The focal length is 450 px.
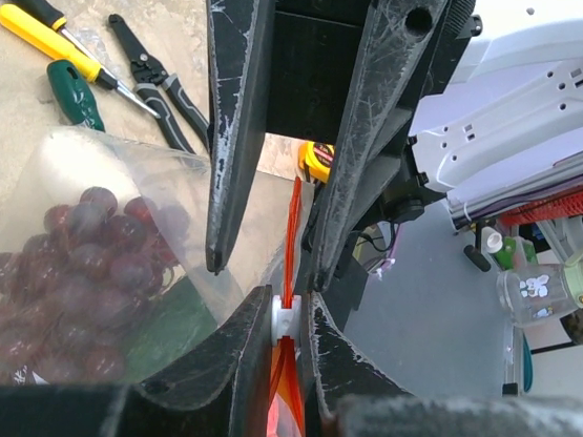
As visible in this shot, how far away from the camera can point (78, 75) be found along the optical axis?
1.263 feet

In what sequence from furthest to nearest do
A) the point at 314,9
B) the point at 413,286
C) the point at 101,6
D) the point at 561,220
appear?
the point at 561,220, the point at 413,286, the point at 101,6, the point at 314,9

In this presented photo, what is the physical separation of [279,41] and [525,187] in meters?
0.766

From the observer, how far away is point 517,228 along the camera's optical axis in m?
1.128

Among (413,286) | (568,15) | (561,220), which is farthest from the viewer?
(561,220)

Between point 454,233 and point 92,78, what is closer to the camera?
point 92,78

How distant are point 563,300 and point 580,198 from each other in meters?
0.215

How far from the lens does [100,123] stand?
0.389 meters

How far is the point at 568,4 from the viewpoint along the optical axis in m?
0.274

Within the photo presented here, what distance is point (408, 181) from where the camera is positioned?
50.8 centimetres

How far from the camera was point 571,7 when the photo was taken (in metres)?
0.273

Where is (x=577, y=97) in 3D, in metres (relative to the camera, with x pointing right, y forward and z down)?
(0.254, 0.389, -0.108)

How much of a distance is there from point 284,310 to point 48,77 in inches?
13.80

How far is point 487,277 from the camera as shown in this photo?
89.9cm

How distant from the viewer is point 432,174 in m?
0.488

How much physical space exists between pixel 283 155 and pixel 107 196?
0.344m

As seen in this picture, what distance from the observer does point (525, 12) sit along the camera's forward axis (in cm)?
27.3

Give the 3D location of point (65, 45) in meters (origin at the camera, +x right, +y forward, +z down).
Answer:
(-0.192, 0.393, -0.147)

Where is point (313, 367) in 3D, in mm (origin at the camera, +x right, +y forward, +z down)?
(4, 84, 28)

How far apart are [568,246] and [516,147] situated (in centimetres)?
107.1

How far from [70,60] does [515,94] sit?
40.9 cm

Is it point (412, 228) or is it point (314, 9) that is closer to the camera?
point (314, 9)

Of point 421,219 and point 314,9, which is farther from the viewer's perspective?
point 421,219
